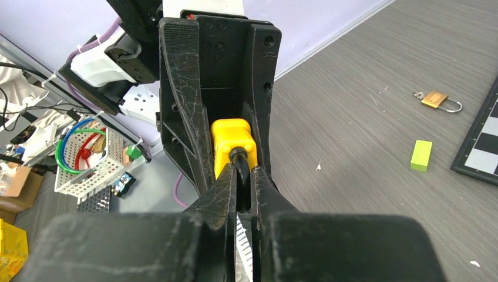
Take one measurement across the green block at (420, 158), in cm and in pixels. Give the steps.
Actual size ≈ 5.6 cm
Opposite edges: (418, 170), (424, 140)
Size in pixels = sqrt((424 - 418)^2 + (170 - 140)^2) = 31 px
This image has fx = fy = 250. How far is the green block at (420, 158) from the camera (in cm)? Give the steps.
Depth = focal length * actual size / size in pixels = 250 * 5.6 / 31 = 45.2 cm
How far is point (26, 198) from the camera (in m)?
2.376
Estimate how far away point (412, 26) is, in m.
0.643
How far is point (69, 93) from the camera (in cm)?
60.4
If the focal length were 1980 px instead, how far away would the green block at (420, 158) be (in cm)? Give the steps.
Depth = focal length * actual size / size in pixels = 1980 * 5.6 / 31 = 357.7 cm
